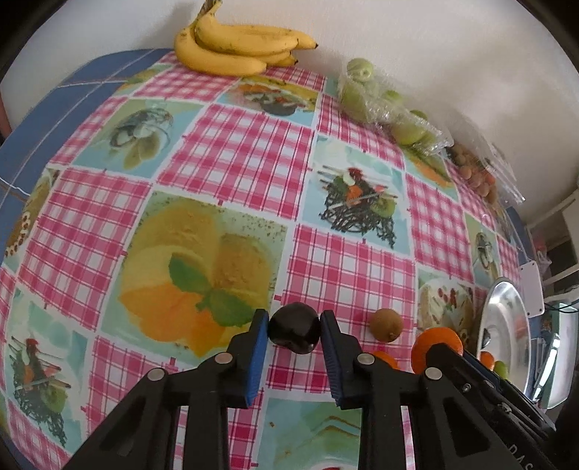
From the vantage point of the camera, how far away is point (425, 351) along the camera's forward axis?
11.8 centimetres

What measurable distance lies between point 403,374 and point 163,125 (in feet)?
0.895

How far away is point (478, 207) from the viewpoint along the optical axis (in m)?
0.299

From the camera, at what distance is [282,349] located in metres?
0.136

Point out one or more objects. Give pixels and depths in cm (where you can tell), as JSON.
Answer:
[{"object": "bananas", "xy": [236, 47]}, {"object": "checked tablecloth", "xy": [243, 150], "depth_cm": 20.0}, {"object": "kiwi", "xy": [385, 325], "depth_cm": 14.1}]

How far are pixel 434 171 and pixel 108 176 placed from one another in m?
0.409

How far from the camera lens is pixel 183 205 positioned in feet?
0.529

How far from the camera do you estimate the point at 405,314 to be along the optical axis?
0.172 meters

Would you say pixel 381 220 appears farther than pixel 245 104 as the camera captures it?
No

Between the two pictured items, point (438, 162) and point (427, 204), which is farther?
point (438, 162)

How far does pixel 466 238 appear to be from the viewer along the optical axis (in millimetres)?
249

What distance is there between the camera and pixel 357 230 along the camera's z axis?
0.195m

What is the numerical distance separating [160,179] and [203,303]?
110 mm

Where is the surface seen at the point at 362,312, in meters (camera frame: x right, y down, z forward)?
(0.057, 0.060, 0.162)

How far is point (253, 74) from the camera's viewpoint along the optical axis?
0.863ft

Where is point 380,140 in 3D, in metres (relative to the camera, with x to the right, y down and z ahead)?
(0.122, -0.130, 0.273)

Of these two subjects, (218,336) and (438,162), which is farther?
(438,162)

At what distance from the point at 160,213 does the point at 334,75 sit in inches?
14.77
